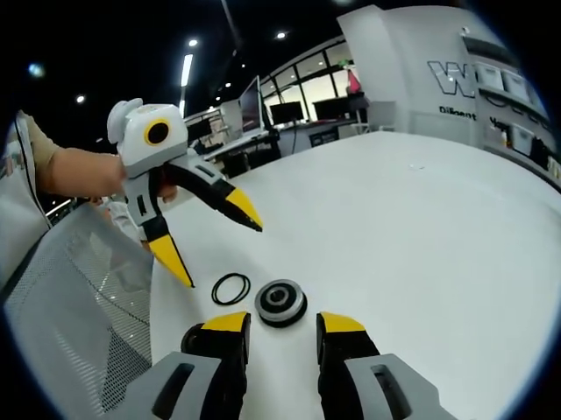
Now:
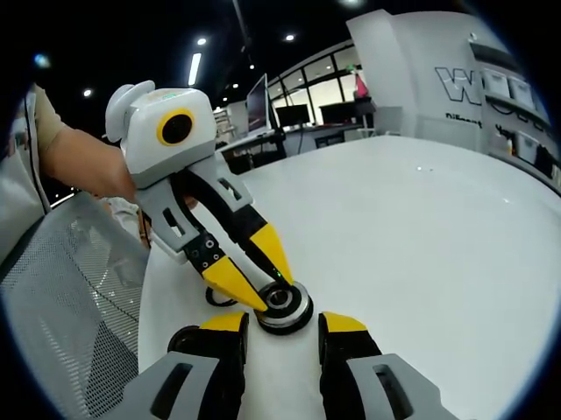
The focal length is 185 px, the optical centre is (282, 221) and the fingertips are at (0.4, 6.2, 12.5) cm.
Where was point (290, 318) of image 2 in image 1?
[287, 313]
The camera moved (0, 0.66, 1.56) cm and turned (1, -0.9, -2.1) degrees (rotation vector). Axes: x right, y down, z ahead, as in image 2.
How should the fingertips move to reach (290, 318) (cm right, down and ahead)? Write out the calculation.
In image 1: (287, 313)
Lens distortion: small
Without the rotation = (287, 313) rotated by (-1, 0.9, 2.1) degrees = (286, 317)
Parallax in x = 286 - 290 = -4 px, too small to triangulate
Estimated depth ~ 11.3 cm
Right of the camera ~ 0.5 cm
Down from the camera ~ 6.6 cm
Offset = (right, down, depth) - fingertips = (0.5, 6.6, 11.3) - (0.4, 6.2, 12.5) = (0.1, 0.4, -1.2) cm
Between the fingers? yes
